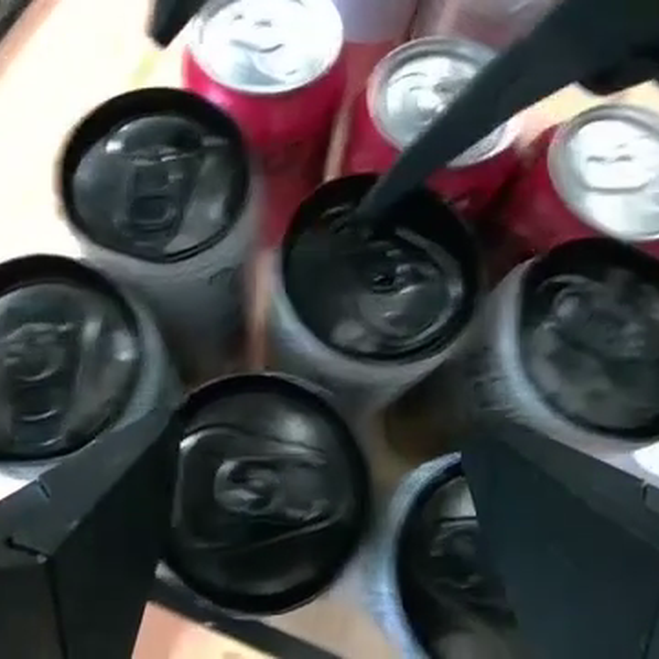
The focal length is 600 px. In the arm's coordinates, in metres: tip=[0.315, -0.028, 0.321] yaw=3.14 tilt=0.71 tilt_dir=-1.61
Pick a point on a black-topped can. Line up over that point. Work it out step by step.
Black-topped can: at (262, 486)
Going straight down, the gripper lands at: (315, 462)
Error right in the image ≈ -0.012 m
Error up in the image ≈ -0.005 m
Image right, in the arm's axes = (cos(yaw), sin(yaw)) = (cos(3.14), sin(3.14)) = (-1.000, 0.002)
Image up, in the arm's axes = (-sin(yaw), cos(yaw)) = (-0.002, -1.000)
Move = error right × image right + error up × image up = -0.012 × (-1.000, 0.002) + (-0.005) × (-0.002, -1.000) = (0.012, 0.005) m
New position = tip + move = (0.315, -0.028) + (0.012, 0.005) = (0.327, -0.023) m
Length of the move = √(0.012² + 0.005²) = 0.013 m
Lined up already (within 0.02 m)? 0.013 < 0.02, so yes
